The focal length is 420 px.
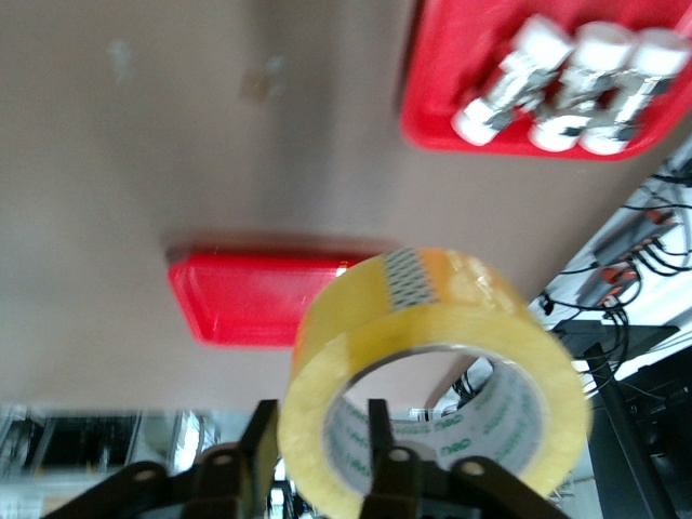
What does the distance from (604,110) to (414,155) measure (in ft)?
0.589

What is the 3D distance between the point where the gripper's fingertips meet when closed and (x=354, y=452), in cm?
2.6

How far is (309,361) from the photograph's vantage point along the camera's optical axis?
0.141 meters

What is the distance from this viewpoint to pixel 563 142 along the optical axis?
1.291ft

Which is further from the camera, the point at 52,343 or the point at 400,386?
the point at 400,386

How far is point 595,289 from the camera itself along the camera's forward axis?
2.242 ft

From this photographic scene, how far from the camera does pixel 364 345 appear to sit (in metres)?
0.139

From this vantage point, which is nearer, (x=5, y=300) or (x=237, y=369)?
(x=5, y=300)

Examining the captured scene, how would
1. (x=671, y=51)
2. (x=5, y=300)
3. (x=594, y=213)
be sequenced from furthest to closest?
(x=5, y=300)
(x=594, y=213)
(x=671, y=51)

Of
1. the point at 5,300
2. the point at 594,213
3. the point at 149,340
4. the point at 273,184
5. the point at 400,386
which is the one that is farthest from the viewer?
the point at 400,386

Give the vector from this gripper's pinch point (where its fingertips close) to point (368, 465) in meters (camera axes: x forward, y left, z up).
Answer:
(0.014, -0.018, -0.024)

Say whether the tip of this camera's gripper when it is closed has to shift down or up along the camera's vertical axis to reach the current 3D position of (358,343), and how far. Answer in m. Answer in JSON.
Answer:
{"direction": "up", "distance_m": 0.036}

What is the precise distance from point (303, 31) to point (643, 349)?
91.8 cm

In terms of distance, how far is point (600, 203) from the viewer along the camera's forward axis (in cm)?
52.8

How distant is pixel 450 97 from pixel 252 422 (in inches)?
13.96

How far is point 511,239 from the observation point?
583 millimetres

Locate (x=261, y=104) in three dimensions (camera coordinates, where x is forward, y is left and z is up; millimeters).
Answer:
(399, 84, 153)

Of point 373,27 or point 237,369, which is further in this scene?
point 237,369

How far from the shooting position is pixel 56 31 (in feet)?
1.112

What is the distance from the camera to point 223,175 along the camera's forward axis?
472 millimetres

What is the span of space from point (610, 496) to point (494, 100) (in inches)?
41.08

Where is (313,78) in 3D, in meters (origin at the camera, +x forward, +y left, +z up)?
(0.379, 0.033, 0.169)

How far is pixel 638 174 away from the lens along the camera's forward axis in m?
0.489

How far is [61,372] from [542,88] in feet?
3.533

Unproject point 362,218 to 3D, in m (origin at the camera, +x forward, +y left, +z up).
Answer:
(0.540, -0.017, 0.058)

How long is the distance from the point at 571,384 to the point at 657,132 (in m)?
0.387

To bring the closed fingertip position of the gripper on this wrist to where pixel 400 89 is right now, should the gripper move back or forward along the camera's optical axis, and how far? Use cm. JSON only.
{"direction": "forward", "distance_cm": 22.6}
